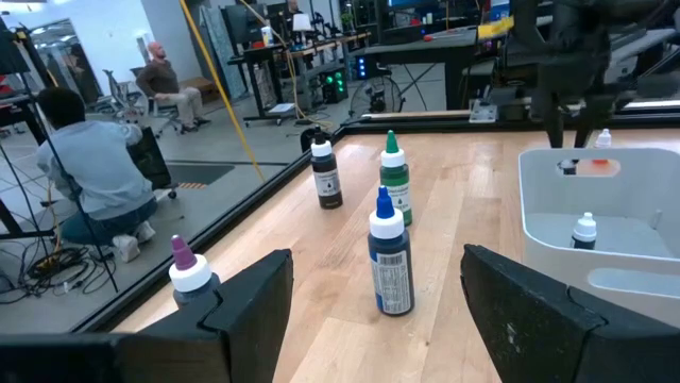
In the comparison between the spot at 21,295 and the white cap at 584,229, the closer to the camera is the white cap at 584,229.
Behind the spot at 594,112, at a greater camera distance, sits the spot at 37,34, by 130.8 inches.
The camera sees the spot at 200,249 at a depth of 17.7 inches.
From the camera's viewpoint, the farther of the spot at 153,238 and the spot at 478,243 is the spot at 153,238.
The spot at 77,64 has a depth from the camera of 156.2 inches.
